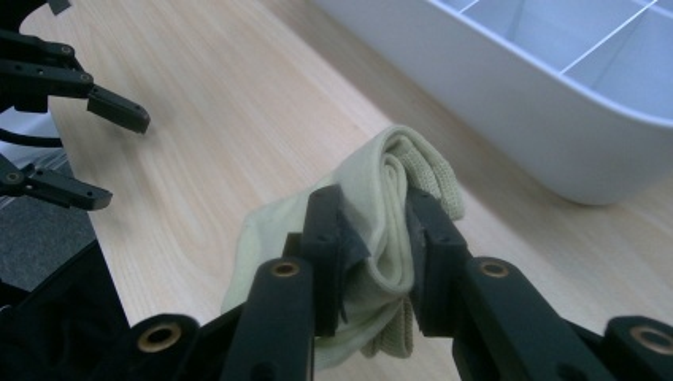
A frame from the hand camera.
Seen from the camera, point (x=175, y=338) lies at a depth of 5.6 centimeters.
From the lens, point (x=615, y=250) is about 17.1 centimeters away.
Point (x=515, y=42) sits 23.1 centimeters from the camera.
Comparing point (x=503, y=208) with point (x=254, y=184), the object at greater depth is point (x=254, y=184).
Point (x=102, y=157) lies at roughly 27.3 centimeters from the camera.
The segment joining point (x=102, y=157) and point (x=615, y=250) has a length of 34.5 centimeters.
